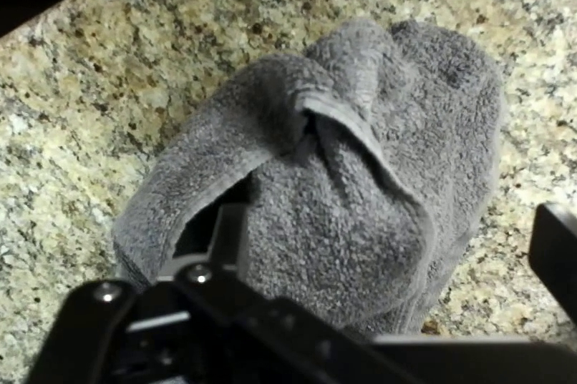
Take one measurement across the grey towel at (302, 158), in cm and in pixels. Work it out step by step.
Physical span ≈ 17.8 cm
Endpoints: (181, 133), (486, 198)
Apparent span = √((486 - 181)² + (198 - 133)²) = 312 px
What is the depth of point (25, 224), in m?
0.396
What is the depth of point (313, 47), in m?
0.212
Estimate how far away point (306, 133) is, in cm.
22.6
